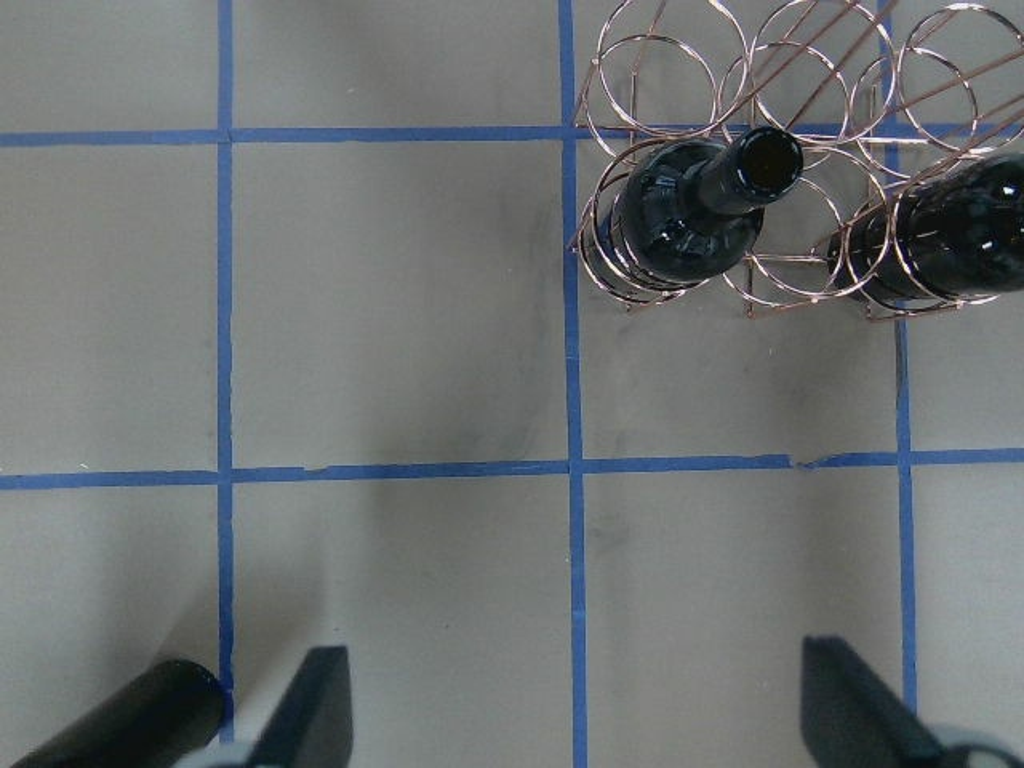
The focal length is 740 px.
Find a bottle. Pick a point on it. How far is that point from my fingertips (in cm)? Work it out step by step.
Where the fingertips would meet: at (571, 657), depth: about 16.0 cm
Bottle: at (684, 220), depth: about 34.6 cm
Forward = object depth - fingertip depth = 34.6 - 16.0 = 18.6 cm
Right of the fingertips: about 6.5 cm
Down from the fingertips: about -13.5 cm
Straight-line distance = sqrt(forward^2 + right^2 + down^2) = sqrt(18.6^2 + 6.5^2 + (-13.5)^2) = 23.9 cm
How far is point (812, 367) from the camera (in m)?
0.533
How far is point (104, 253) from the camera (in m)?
0.514
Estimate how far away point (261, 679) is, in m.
0.512
